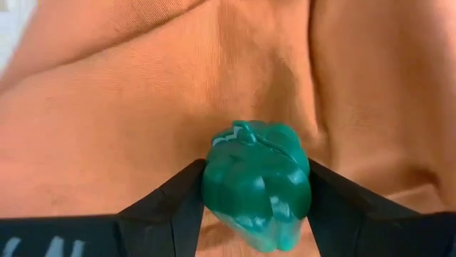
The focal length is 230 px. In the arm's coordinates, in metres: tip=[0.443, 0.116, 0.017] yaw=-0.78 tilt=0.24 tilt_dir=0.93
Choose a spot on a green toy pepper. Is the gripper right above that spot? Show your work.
Green toy pepper: pixel (257, 183)
Spot straight below the gripper: (255, 167)
Error right in the picture ≈ -0.001 m
Error up in the picture ≈ 0.004 m
Picture right, in the arm's axes = (cos(yaw), sin(yaw)) = (cos(-0.78), sin(-0.78)) = (0.711, -0.703)
Picture up, in the arm's axes = (-sin(yaw), cos(yaw)) = (0.703, 0.711)
Move = error right * picture right + error up * picture up = -0.001 * (0.711, -0.703) + 0.004 * (0.703, 0.711) = (0.002, 0.004) m
Target = tip + move = (0.443, 0.116) + (0.002, 0.004) = (0.445, 0.120) m
Distance to move = sqrt(0.002^2 + 0.004^2) = 0.004 m
Lined up (within 0.02 m)? 0.004 < 0.02, so yes
